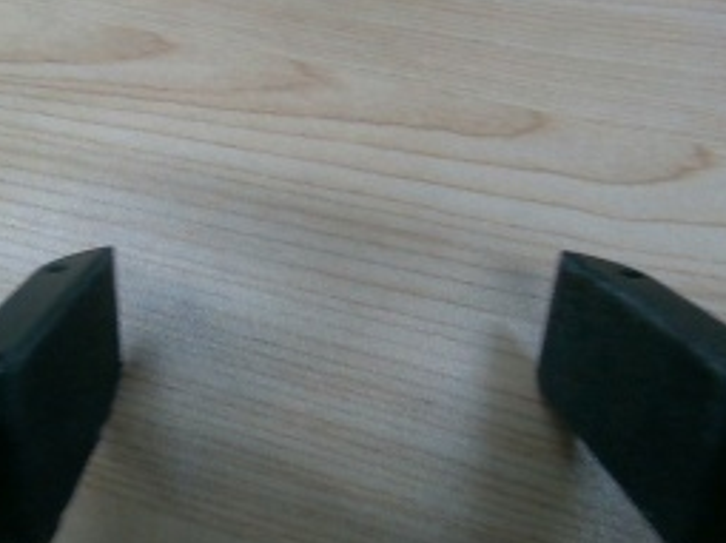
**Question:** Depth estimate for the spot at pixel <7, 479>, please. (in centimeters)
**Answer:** roughly 5.9 cm

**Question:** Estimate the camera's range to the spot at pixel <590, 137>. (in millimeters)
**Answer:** roughly 138 mm

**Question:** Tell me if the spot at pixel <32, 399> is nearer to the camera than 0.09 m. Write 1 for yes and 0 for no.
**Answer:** 1

